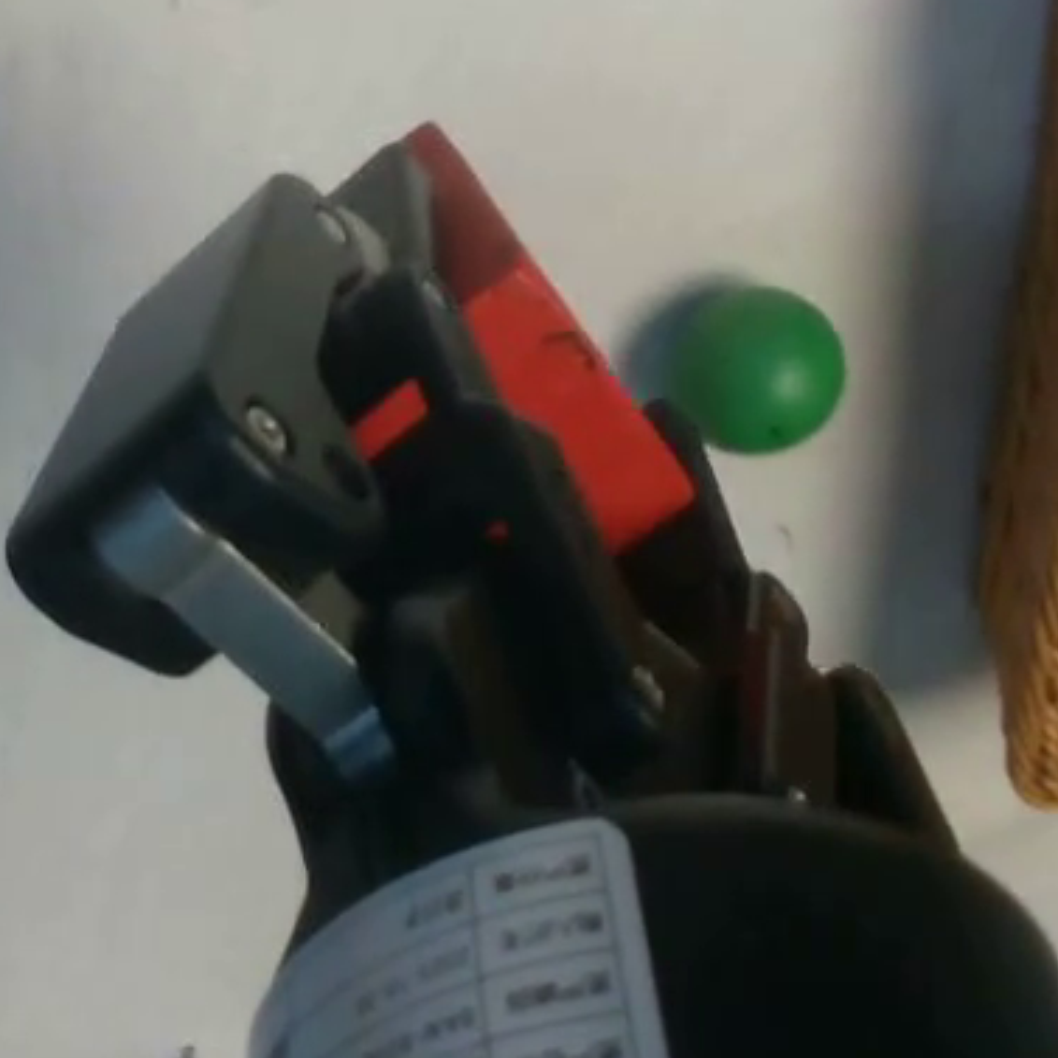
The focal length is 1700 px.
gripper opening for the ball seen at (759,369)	4.2cm
